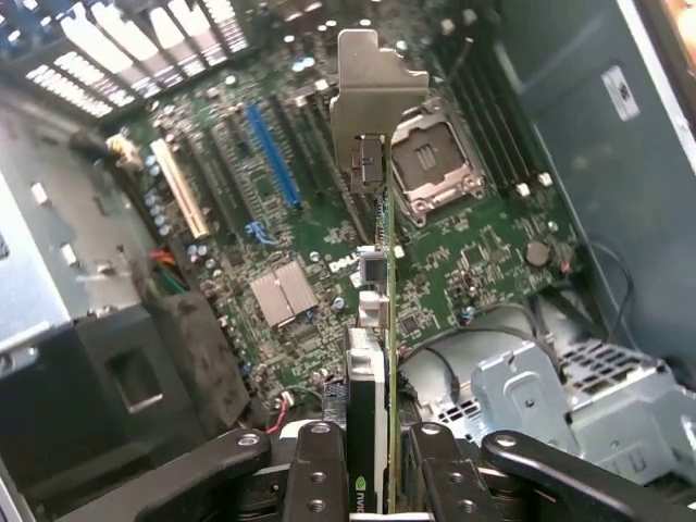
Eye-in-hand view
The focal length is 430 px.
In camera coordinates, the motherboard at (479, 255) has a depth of 36.5 centimeters.
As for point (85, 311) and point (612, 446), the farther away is point (612, 446).
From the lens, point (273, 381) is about 36.5 centimeters away.
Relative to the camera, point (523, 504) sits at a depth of 9.4 centimeters.
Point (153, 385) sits 23.7 centimeters from the camera.
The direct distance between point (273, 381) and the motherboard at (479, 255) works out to 20.6 centimeters.
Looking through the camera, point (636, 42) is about 21.9 centimeters away.
